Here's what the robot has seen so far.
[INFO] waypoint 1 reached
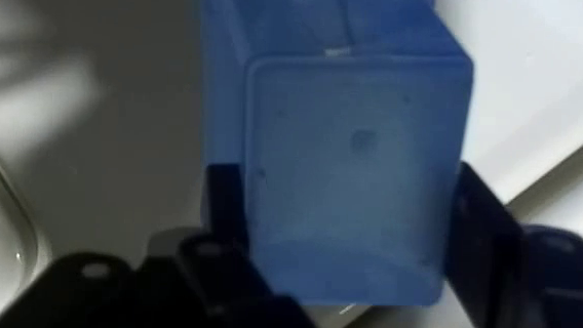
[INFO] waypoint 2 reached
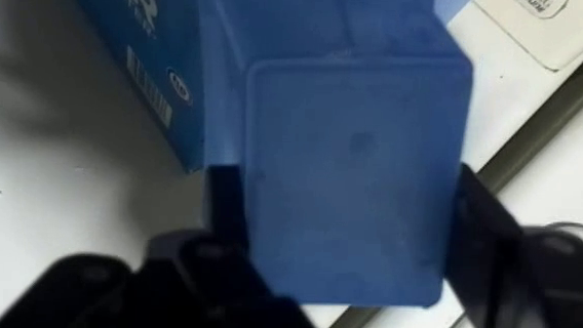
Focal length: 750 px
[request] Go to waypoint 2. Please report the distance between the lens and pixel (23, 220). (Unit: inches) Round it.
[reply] 14 in
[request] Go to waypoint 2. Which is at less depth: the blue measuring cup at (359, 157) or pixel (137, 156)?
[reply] The blue measuring cup at (359, 157)
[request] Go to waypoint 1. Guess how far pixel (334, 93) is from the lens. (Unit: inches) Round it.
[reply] 6 in
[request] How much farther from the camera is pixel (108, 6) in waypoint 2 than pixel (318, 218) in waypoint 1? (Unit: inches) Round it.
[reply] 8 in
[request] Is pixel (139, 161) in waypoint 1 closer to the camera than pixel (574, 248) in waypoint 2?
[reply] No
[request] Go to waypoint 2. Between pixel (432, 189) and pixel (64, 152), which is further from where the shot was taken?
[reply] Pixel (64, 152)
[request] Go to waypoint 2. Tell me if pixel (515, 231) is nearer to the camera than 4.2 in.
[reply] No
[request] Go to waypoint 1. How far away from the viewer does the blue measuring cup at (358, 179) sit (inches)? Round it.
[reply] 6 in
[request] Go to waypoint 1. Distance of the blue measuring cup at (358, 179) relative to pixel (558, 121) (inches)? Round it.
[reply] 10 in
